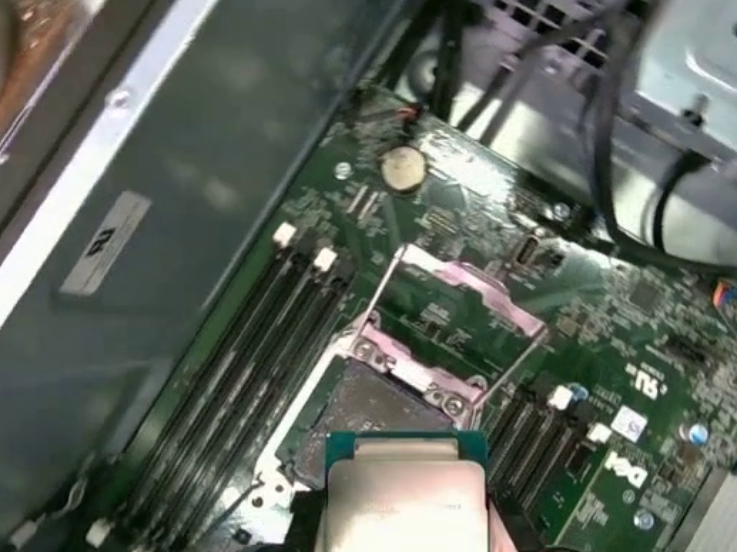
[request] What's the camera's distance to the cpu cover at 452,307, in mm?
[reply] 254 mm.
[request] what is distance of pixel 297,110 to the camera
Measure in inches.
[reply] 8.8 in.
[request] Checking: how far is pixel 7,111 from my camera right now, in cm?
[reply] 28.4 cm.
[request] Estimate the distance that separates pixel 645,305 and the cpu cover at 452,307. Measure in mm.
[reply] 87 mm.
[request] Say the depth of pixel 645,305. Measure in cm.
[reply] 25.2 cm.
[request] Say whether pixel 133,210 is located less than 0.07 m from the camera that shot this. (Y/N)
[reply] N.
